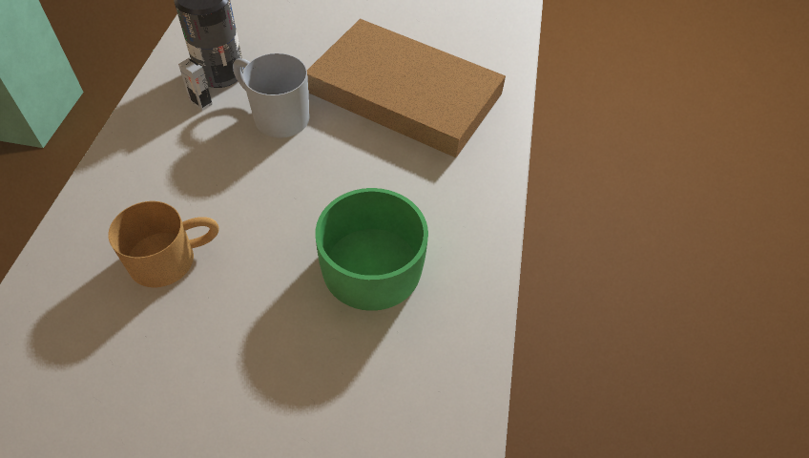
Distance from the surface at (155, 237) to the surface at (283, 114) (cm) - 20.9cm
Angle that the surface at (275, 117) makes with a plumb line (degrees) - 3 degrees
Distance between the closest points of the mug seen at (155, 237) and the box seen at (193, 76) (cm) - 19.8cm
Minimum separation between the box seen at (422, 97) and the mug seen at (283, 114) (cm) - 2.0cm
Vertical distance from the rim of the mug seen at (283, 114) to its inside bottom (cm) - 6.9cm
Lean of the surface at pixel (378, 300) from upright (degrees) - 3 degrees
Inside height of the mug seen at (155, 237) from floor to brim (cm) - 5.4cm
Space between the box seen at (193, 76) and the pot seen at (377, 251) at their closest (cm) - 27.2cm
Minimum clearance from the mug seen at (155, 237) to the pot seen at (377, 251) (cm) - 11.0cm
